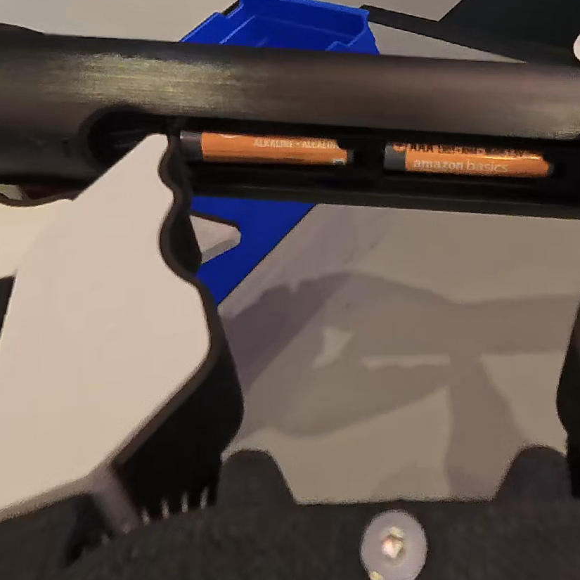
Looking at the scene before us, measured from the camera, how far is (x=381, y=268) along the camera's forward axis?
0.39 metres

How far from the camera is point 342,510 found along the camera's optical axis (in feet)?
0.19

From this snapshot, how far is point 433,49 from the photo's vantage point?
1.620ft

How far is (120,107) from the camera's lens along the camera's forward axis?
0.449ft

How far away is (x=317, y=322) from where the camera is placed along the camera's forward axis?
39.2 cm

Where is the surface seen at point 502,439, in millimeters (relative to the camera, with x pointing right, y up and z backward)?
(106, -71, -288)

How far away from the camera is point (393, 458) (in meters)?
0.32

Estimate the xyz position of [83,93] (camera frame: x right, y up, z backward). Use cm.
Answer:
(-4.8, 4.7, -13.8)

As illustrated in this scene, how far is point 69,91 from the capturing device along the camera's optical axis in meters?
0.14

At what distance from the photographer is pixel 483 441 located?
0.959 ft

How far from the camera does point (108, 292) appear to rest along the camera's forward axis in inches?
3.57
